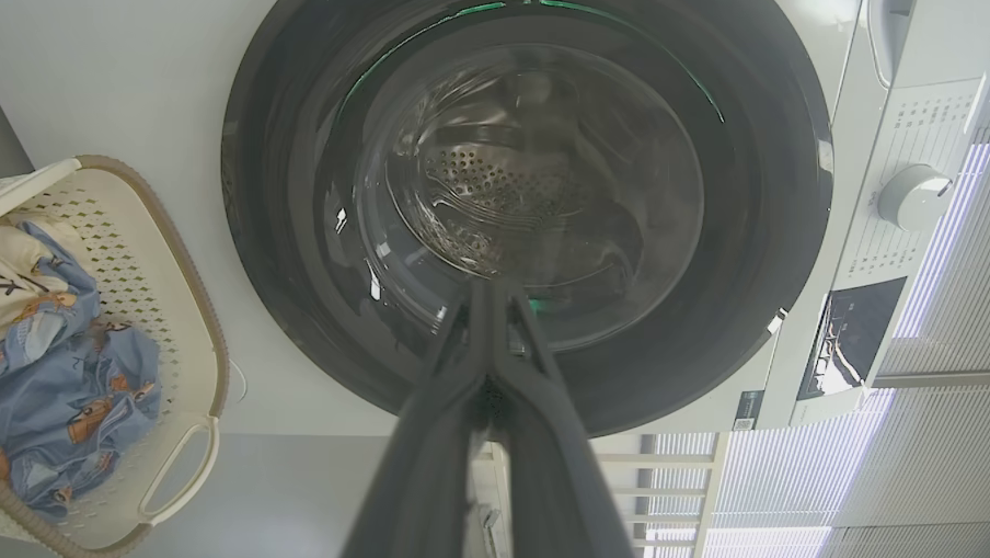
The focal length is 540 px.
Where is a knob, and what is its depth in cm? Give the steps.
Position in the image: (911, 196)
Endpoints: (897, 224), (934, 169)
Span in the image = √((934 − 897)² + (224 − 169)²) = 66 px
Actual span ≈ 5.2 cm
Depth = focal length × actual span ÷ span in the image = 540 × 5.2 ÷ 66 = 42.5 cm
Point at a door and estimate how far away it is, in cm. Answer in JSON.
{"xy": [789, 143], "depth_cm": 38.9}
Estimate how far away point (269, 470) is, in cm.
89.1
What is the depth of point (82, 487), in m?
0.463
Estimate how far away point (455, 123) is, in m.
0.477
